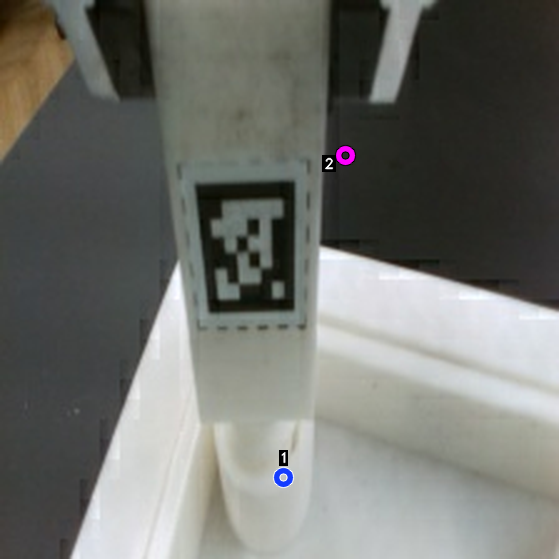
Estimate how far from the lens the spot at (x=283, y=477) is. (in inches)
4.4 inches.
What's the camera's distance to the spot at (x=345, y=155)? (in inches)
8.9 inches.
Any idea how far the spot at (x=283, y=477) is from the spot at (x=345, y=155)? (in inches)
5.5 inches.
